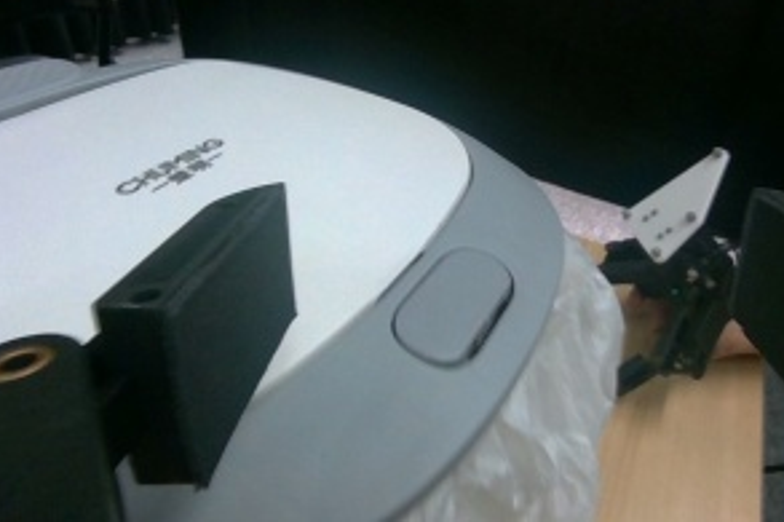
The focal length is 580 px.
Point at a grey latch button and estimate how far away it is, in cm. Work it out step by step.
Location: (456, 306)
Opposite edges: (422, 278), (488, 337)
Size in the image = √((488 − 422)² + (337 − 278)²) = 89 px
True size ≈ 2.4 cm
Distance = focal length × true size / size in the image = 580 × 2.4 / 89 = 15.6 cm
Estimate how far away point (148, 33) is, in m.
1.627
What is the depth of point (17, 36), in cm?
148.2
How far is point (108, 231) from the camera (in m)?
0.154
